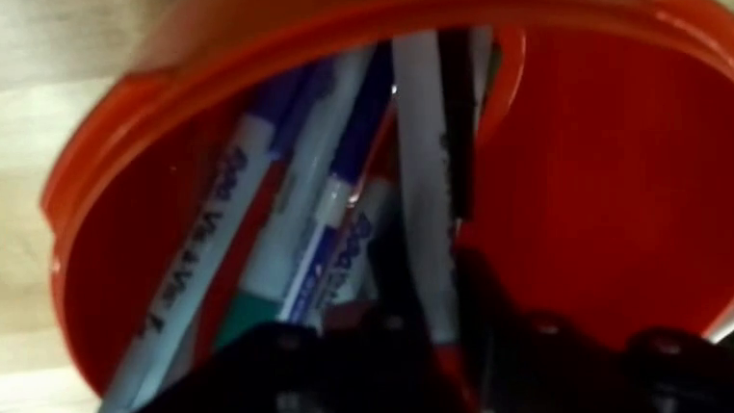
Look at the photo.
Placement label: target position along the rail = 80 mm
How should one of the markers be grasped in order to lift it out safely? Grip it firmly around the middle of its barrel and draw it out along its length, without pulling on the cap.
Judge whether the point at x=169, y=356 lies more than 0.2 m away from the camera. no
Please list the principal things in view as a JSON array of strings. ["red-orange container", "markers", "dark gripper", "light wooden surface"]
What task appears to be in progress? The gripper appears to be picking up a marker from the container or placing one into it.
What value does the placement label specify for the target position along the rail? 80 mm
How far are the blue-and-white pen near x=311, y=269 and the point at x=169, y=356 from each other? 0.034 m
